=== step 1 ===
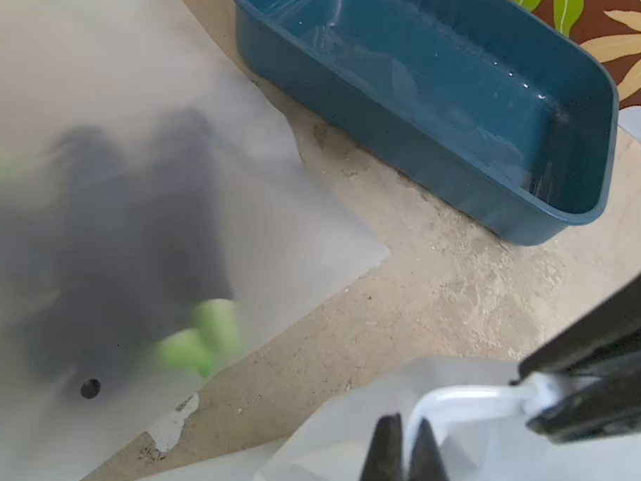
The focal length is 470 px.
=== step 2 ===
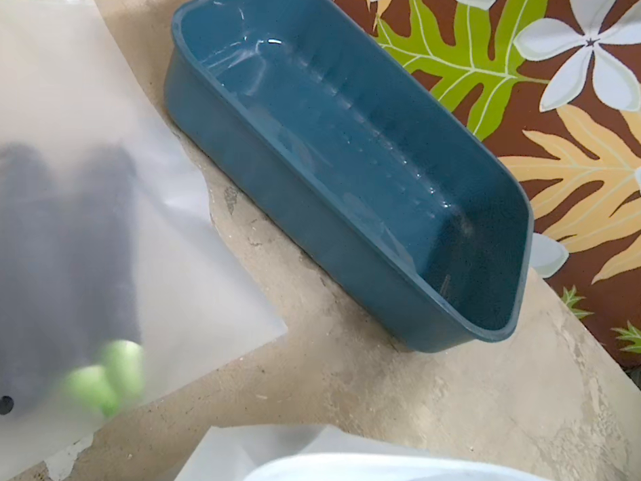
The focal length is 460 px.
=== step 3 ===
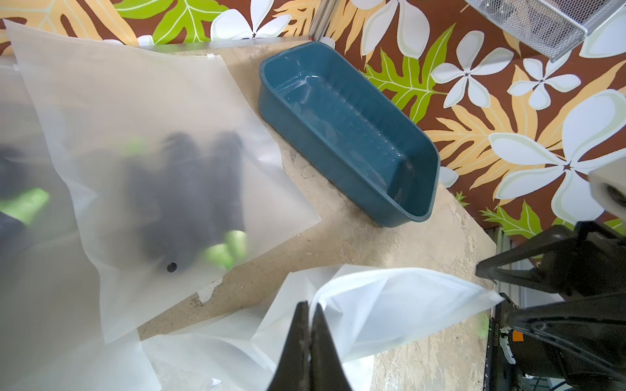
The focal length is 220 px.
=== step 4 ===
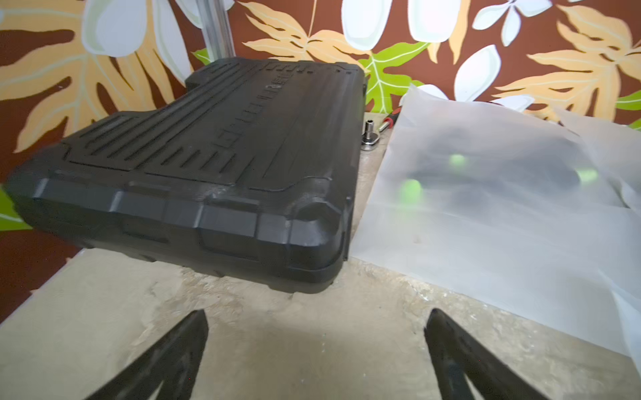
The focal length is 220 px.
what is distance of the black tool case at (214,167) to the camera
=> 17.4 cm from the camera.
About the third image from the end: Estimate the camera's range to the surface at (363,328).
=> Somewhere near 39.5 cm.
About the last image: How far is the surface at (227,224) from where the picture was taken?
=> 14.1 cm, roughly.
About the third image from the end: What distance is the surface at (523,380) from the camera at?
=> Approximately 49.2 cm.
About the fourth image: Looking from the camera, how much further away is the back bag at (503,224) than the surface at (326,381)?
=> About 7.5 cm.
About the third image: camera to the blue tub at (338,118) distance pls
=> Somewhere near 48.4 cm.
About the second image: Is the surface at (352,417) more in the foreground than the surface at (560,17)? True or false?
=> true
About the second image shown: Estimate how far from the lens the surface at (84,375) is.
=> Its depth is about 21.1 cm.
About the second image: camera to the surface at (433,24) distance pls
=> Approximately 65.4 cm.
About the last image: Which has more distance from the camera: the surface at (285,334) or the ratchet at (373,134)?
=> The ratchet at (373,134) is farther.
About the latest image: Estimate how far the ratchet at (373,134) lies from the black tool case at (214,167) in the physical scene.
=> Around 24.3 cm, point to point.
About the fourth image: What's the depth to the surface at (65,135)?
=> Its depth is about 23.2 cm.
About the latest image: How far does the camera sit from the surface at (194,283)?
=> Looks like 19.0 cm.
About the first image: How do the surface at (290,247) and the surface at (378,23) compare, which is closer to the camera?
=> It looks like the surface at (290,247) is nearer.
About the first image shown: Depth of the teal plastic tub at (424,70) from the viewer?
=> I'd estimate 47.8 cm.
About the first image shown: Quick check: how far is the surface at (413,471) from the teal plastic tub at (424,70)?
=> 45.6 cm or so.
